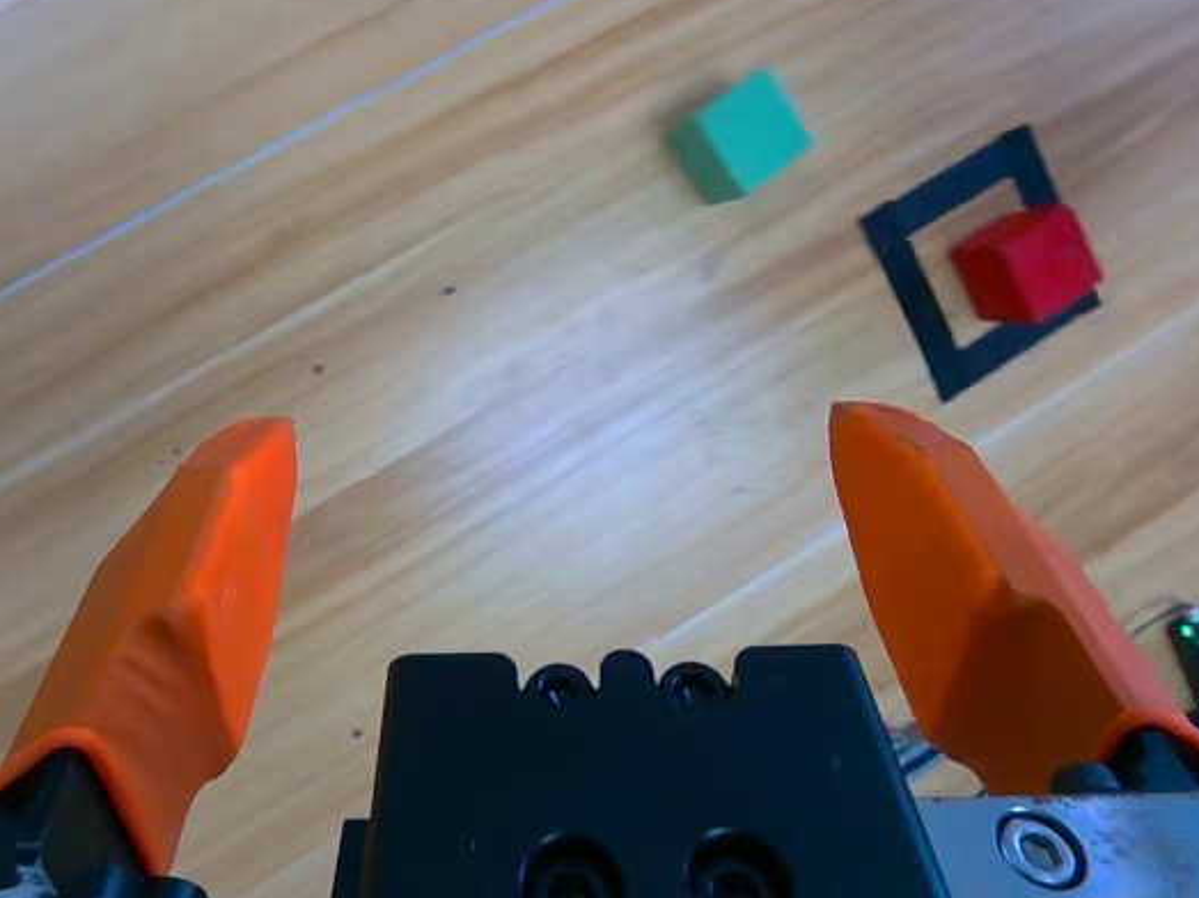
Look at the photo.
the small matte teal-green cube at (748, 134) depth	37.5 cm
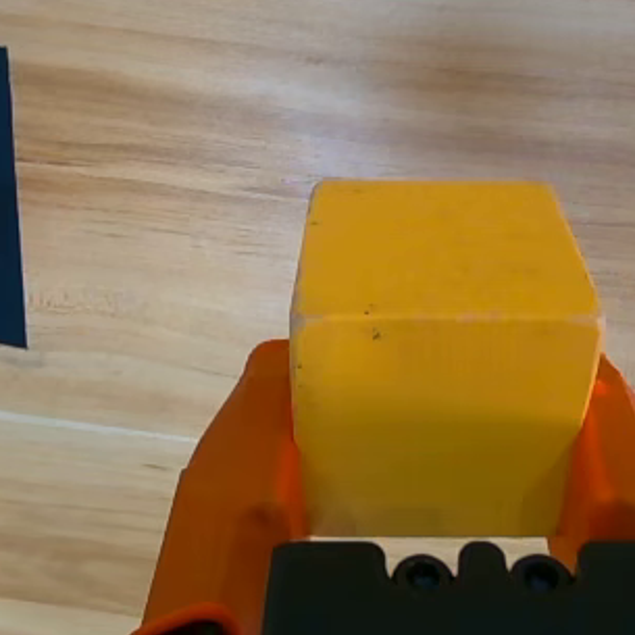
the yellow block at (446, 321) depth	10.2 cm
